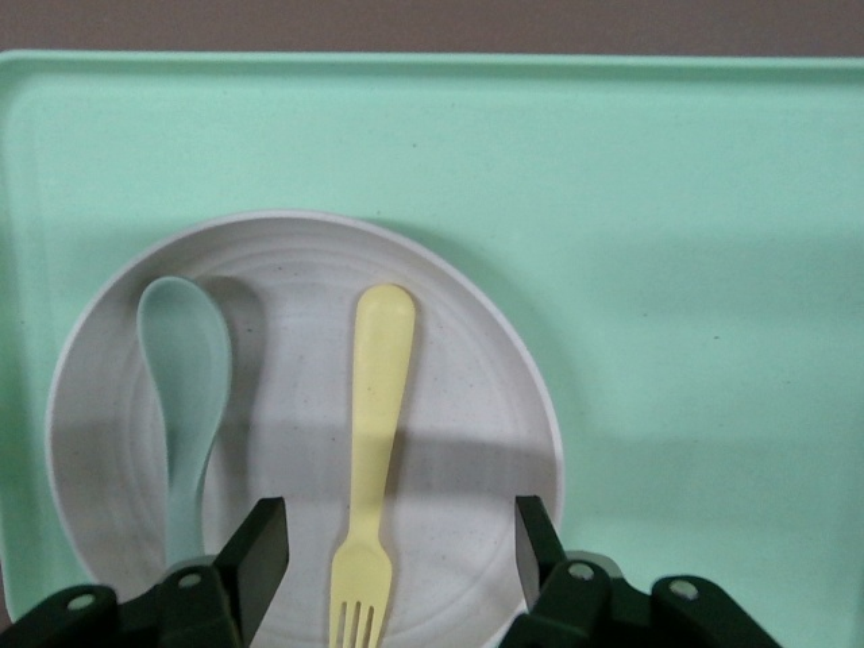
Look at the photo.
Forward gap along the approach axis between gripper tips and the plate at (286, 276) (centimetres)? Answer in JSON.
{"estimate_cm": 5.0}
how far to strafe and how far to raise or lower to aim at the plate at (286, 276)
Report lengths in centimetres. Answer in JSON. Use signs: + is right and down.
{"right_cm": -4.7, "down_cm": -7.4}
lateral/vertical alignment correction for the spoon at (184, 338)
Report lengths in centimetres. Answer in JSON. Count right and down as positive.
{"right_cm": -8.6, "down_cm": -5.0}
From the end effector's own viewpoint, up or down to point at the rectangular light green tray at (655, 212)? Answer in JSON.
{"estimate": "up"}
Is the robot's tool lined up with the fork at (361, 570), allowing 3 cm of error? Answer in JSON.
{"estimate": false}
how far left or right do the fingers have to go to be in line with the rectangular light green tray at (655, 212)
Report lengths in centimetres. Answer in JSON. Use signs: + is right.
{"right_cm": 9.2}
